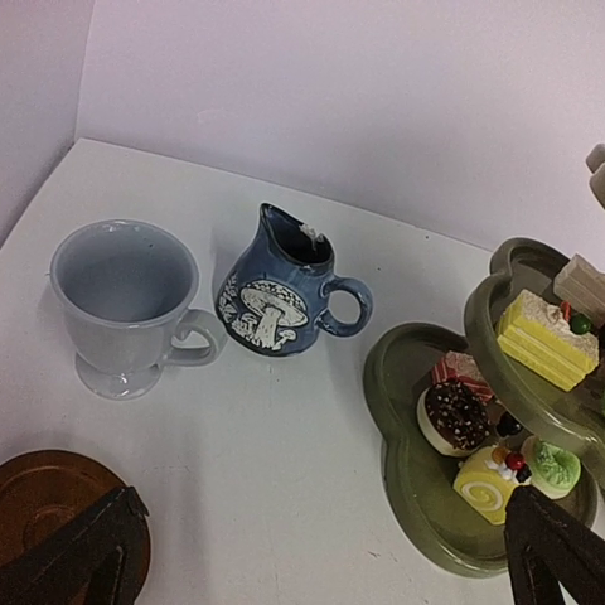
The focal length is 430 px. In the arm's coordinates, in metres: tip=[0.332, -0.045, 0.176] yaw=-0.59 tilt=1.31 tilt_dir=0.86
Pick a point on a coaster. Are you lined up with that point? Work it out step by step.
Coaster: pixel (44, 511)
Going straight down, the gripper lands at: (207, 594)
Error right in the picture ≈ -0.103 m
Error up in the picture ≈ 0.024 m
Picture right, in the arm's axes = (cos(yaw), sin(yaw)) = (cos(-0.59), sin(-0.59)) = (0.831, -0.556)
Picture up, in the arm's axes = (-sin(yaw), cos(yaw)) = (0.556, 0.831)
Move = error right * picture right + error up * picture up = -0.103 * (0.831, -0.556) + 0.024 * (0.556, 0.831) = (-0.072, 0.077) m
New position = tip + move = (0.332, -0.045) + (-0.072, 0.077) = (0.260, 0.032) m
Length of the move = sqrt((-0.072)^2 + 0.077^2) = 0.105 m
Lined up (within 0.02 m)? 0.105 >= 0.02, so no
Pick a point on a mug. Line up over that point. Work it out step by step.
Mug: pixel (125, 303)
Going straight down, the gripper lands at: (207, 594)
Error right in the picture ≈ -0.092 m
Error up in the picture ≈ 0.163 m
Picture right, in the arm's axes = (cos(yaw), sin(yaw)) = (cos(-0.59), sin(-0.59)) = (0.831, -0.556)
Picture up, in the arm's axes = (-sin(yaw), cos(yaw)) = (0.556, 0.831)
Move = error right * picture right + error up * picture up = -0.092 * (0.831, -0.556) + 0.163 * (0.556, 0.831) = (0.014, 0.187) m
New position = tip + move = (0.332, -0.045) + (0.014, 0.187) = (0.346, 0.142) m
Length of the move = sqrt(0.014^2 + 0.187^2) = 0.188 m
Lined up to begin with (within 0.02 m)? 0.188 >= 0.02, so no
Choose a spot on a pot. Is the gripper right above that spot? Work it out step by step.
Pot: pixel (282, 295)
Going straight down, the gripper lands at: (207, 594)
Error right in the picture ≈ 0.014 m
Error up in the picture ≈ 0.202 m
Picture right, in the arm's axes = (cos(yaw), sin(yaw)) = (cos(-0.59), sin(-0.59)) = (0.831, -0.556)
Picture up, in the arm's axes = (-sin(yaw), cos(yaw)) = (0.556, 0.831)
Move = error right * picture right + error up * picture up = 0.014 * (0.831, -0.556) + 0.202 * (0.556, 0.831) = (0.124, 0.160) m
New position = tip + move = (0.332, -0.045) + (0.124, 0.160) = (0.456, 0.115) m
Length of the move = sqrt(0.124^2 + 0.160^2) = 0.202 m
Lined up (within 0.02 m)? 0.202 >= 0.02, so no
